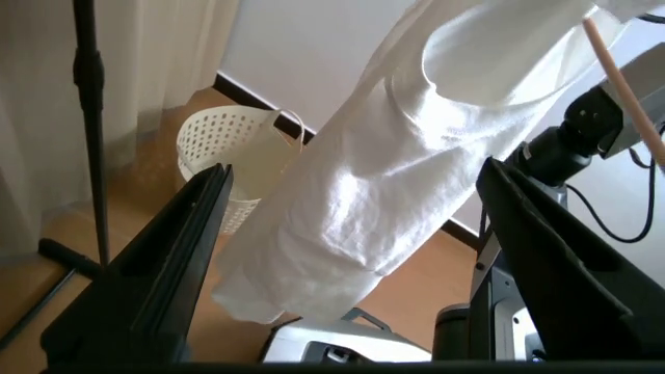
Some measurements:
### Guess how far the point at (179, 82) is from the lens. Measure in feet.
Roughly 4.4 ft from the viewpoint.

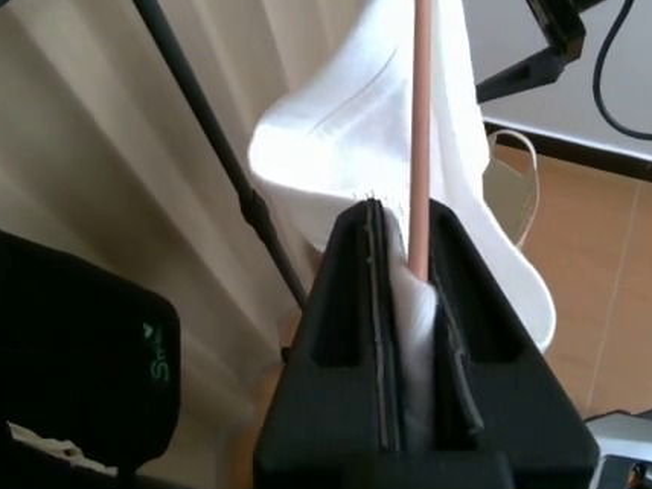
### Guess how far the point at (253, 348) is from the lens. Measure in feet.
Roughly 4.1 ft from the viewpoint.

